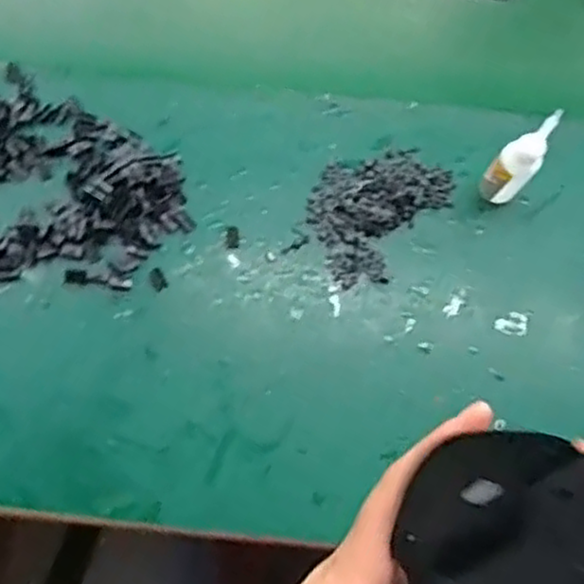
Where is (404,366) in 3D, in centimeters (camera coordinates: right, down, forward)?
(6.8, 4.5, 45.4)

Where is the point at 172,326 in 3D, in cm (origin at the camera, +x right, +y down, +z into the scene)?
(-7.5, 2.1, 44.7)

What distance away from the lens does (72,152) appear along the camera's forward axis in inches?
18.66

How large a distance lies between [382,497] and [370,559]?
24mm

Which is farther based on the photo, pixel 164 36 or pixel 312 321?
pixel 164 36

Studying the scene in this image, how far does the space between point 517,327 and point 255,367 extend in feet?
0.558

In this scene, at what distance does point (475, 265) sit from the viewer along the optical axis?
0.487 m

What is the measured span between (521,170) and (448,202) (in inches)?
2.08

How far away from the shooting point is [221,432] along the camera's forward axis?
43.1cm

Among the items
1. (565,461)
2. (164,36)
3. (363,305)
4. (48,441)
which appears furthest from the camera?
(164,36)

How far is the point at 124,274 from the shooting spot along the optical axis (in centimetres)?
45.4

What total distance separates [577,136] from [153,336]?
0.325 m

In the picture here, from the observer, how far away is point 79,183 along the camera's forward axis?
18.40 inches

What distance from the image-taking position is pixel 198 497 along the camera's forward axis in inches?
16.47

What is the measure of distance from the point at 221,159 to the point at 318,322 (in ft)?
0.434

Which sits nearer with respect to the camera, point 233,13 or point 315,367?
point 315,367

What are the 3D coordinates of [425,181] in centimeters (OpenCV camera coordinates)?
(9.0, -7.6, 49.6)

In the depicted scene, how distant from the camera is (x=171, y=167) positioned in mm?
480

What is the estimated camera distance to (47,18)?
0.523 meters

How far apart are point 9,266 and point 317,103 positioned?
0.241 m

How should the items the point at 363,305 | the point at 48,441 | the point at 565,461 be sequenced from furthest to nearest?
the point at 363,305, the point at 48,441, the point at 565,461

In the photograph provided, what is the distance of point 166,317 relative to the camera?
449 millimetres
